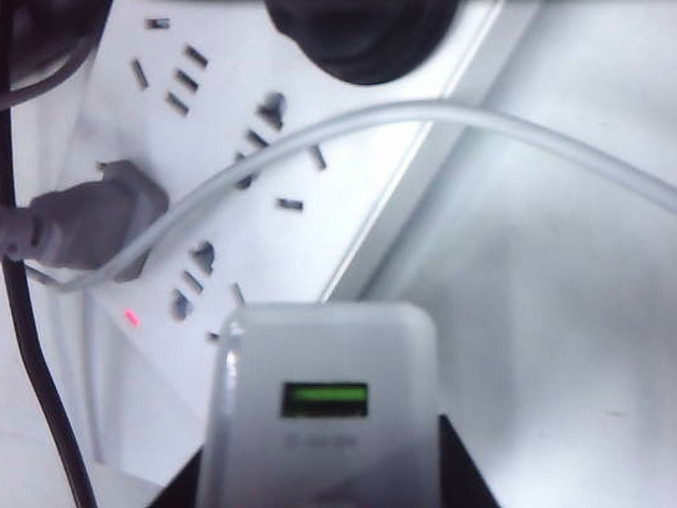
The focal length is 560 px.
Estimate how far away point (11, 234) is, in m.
0.120
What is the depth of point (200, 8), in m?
0.127
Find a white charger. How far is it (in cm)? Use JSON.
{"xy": [324, 421], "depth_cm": 7.8}
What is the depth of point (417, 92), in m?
0.105
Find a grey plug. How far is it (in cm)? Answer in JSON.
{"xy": [77, 227], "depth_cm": 12.9}
